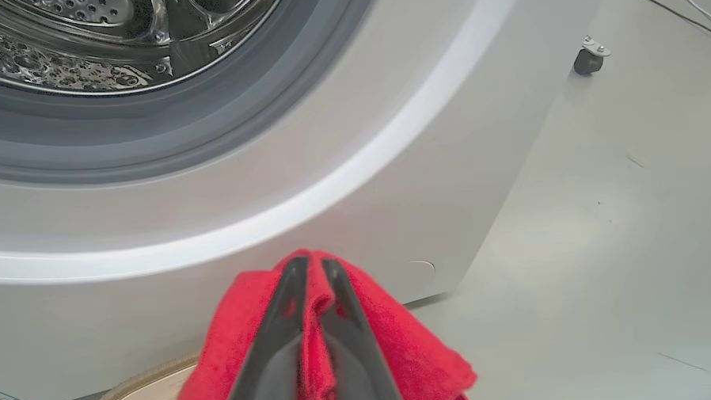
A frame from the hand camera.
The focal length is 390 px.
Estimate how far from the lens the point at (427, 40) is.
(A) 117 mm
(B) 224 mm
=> (B)
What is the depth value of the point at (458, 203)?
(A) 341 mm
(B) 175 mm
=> (A)
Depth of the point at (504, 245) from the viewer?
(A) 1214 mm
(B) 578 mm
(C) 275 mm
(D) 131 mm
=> (B)
